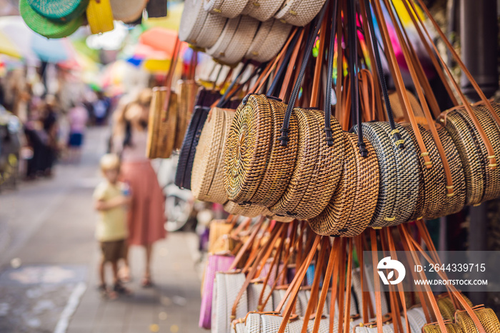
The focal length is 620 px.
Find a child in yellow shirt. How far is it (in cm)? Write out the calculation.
Pixel: (111, 222)
Opposite edges: (109, 153), (112, 296)
Span in the image = √((112 - 109)² + (296 - 153)²) = 143 px
True span ≈ 113.0 cm
Distance = focal length × true span / span in the image = 620 × 113.0 / 143 = 489.9 cm
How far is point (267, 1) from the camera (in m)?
2.280
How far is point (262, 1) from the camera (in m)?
2.279
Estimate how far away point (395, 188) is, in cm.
215.1
